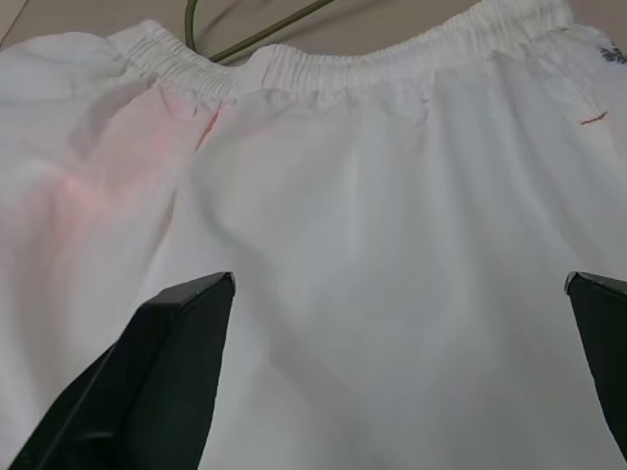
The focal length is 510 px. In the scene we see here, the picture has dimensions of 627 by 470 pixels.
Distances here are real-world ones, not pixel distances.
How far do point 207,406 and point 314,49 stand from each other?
224mm

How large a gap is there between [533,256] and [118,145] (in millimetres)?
191

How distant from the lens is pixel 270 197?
0.687 ft

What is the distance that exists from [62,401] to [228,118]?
0.663 ft

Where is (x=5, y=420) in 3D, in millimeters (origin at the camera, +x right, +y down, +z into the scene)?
(-105, 64, 176)

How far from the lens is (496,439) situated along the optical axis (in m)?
0.146

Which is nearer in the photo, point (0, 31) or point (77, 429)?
point (77, 429)

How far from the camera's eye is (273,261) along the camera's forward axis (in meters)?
0.193

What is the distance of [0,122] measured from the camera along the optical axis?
24.9 cm

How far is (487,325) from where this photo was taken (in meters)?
0.166

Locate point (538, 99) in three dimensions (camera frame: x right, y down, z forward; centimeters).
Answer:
(9.8, -5.9, 21.5)

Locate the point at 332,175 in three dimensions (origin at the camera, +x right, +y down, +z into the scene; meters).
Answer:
(0.008, -0.025, 0.214)

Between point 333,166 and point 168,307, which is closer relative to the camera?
point 168,307

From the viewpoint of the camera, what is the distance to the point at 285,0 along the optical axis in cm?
30.1

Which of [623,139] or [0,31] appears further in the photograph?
[0,31]

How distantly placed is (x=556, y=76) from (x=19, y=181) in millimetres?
246

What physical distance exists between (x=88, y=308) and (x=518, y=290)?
160 millimetres

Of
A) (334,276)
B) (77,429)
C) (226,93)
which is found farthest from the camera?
(226,93)

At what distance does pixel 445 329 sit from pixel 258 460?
0.074 m

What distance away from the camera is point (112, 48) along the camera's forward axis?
267mm

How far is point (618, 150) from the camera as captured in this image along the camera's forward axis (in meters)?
0.193

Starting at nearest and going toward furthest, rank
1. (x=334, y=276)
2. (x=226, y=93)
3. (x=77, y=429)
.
(x=77, y=429), (x=334, y=276), (x=226, y=93)

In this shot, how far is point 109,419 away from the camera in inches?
2.43
